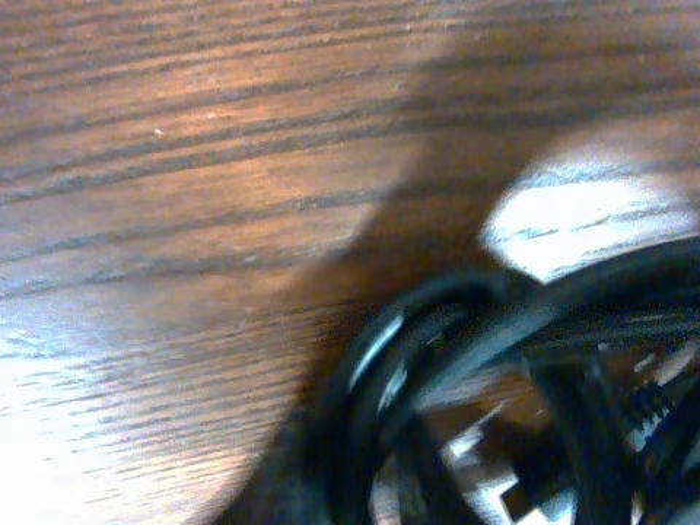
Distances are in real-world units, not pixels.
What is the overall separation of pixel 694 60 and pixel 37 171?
11.7 centimetres

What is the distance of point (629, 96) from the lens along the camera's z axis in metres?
0.087

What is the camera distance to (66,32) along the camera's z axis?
2.73 inches

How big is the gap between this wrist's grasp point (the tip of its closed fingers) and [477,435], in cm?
3.0

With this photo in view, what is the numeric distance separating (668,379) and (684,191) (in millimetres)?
41

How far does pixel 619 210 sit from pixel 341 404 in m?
0.068

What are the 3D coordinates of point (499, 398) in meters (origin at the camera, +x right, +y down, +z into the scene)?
(0.033, 0.030, 0.103)

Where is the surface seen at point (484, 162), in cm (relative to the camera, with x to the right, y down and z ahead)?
(2.5, -1.8, 8.6)

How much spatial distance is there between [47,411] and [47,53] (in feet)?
0.206

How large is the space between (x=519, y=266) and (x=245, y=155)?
0.057 m

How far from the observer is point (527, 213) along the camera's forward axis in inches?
3.58

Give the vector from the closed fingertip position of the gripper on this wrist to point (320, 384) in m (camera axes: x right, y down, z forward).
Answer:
(-0.008, -0.009, 0.001)

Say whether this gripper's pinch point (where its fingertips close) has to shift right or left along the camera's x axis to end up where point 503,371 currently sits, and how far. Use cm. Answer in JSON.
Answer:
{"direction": "right", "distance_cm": 3.1}

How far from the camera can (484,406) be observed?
10.3 cm

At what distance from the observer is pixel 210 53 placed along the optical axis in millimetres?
73

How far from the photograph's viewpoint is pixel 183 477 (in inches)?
3.91

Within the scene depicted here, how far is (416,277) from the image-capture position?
9.2 centimetres

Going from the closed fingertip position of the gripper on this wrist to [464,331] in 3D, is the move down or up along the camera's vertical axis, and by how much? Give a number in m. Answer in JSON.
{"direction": "up", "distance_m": 0.020}

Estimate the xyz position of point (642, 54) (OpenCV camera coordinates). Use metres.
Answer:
(0.053, -0.038, 0.084)

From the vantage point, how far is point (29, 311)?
0.269 ft

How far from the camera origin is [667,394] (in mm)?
101
